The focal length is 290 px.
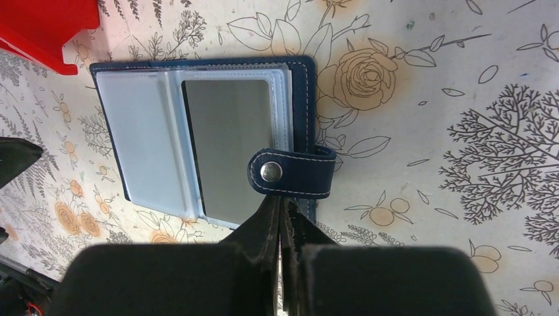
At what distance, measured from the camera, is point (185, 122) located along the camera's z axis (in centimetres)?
16.3

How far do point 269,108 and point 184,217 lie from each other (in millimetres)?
105

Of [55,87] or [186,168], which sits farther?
[55,87]

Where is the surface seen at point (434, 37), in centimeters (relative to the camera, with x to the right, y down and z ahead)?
(5.8, -4.7, 10.7)

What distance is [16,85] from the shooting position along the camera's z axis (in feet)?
0.815

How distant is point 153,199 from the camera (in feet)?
0.656

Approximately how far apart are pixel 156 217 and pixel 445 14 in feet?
0.733

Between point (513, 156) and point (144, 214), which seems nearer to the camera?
point (513, 156)

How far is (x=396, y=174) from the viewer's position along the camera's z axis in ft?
0.429

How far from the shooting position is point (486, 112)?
0.108 meters

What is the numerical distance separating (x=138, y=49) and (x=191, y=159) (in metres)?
0.075

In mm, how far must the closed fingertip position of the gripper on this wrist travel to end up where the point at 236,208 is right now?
34

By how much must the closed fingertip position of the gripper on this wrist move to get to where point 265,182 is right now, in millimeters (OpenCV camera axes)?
(-7, -9, -21)

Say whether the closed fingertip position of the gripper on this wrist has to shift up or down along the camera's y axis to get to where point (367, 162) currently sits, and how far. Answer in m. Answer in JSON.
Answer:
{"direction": "up", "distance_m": 0.018}

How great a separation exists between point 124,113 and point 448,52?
178 millimetres

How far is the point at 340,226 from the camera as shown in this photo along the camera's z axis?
0.154 meters

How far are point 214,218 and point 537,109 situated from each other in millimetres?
166

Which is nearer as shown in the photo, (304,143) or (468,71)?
(468,71)

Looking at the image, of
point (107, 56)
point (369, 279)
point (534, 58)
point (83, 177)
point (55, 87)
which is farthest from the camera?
point (83, 177)

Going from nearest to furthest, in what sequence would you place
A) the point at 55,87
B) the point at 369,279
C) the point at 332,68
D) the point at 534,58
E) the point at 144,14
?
the point at 369,279
the point at 534,58
the point at 332,68
the point at 144,14
the point at 55,87

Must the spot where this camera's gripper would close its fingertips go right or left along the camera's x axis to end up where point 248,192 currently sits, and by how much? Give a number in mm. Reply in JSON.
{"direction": "left", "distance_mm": 18}

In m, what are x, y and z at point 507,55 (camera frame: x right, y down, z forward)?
(0.079, -0.037, 0.099)

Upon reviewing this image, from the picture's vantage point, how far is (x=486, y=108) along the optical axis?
0.351 feet

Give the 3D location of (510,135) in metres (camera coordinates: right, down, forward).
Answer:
(0.086, -0.010, 0.107)

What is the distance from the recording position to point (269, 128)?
141mm

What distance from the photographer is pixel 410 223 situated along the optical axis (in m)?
0.136

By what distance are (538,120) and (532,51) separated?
0.024 m
